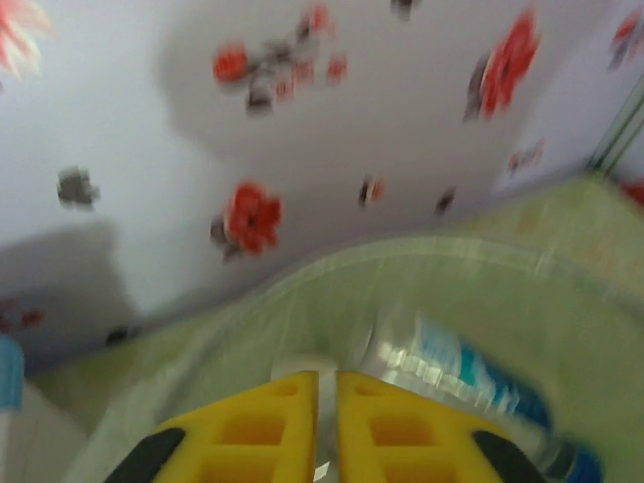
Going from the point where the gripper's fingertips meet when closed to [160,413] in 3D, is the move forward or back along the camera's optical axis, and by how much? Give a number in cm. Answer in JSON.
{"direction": "forward", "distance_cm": 6.9}

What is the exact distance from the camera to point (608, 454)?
223 millimetres

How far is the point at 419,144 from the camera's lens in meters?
0.475

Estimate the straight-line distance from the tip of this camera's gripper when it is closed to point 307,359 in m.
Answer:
0.132

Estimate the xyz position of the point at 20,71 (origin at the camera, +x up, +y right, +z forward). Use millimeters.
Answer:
(115, -204, 265)

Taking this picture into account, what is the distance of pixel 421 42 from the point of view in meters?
0.374

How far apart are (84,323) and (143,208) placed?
185mm

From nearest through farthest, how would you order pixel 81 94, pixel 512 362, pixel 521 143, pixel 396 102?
pixel 512 362 < pixel 81 94 < pixel 396 102 < pixel 521 143

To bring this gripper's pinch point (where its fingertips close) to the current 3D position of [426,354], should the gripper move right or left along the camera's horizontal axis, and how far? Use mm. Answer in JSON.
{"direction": "right", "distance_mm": 55}

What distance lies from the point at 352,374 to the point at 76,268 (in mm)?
407

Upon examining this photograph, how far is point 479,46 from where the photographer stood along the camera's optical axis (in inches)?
15.98

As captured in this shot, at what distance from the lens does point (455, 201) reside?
0.596 meters

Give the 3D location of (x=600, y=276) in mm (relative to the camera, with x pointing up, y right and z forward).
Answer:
(-47, 373, 525)

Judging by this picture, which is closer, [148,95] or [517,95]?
[148,95]

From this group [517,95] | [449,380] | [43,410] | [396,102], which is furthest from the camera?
[517,95]

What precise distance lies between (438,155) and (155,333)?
16.65 inches

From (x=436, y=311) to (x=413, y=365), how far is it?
0.043 metres

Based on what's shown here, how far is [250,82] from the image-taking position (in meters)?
0.335

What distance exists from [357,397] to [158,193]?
0.352 meters

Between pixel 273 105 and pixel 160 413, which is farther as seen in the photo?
pixel 273 105

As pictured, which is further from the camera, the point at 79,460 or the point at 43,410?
the point at 43,410

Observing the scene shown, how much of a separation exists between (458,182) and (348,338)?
0.400 meters

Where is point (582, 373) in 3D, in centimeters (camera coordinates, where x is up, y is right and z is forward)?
(-7.4, 14.6, 21.9)

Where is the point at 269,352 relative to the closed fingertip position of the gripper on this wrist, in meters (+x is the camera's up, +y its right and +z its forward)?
(-0.028, -0.028, 0.109)

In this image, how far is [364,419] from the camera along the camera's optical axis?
0.221 ft

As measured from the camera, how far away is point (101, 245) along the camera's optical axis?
0.393 m

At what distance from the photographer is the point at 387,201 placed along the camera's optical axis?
53.1cm
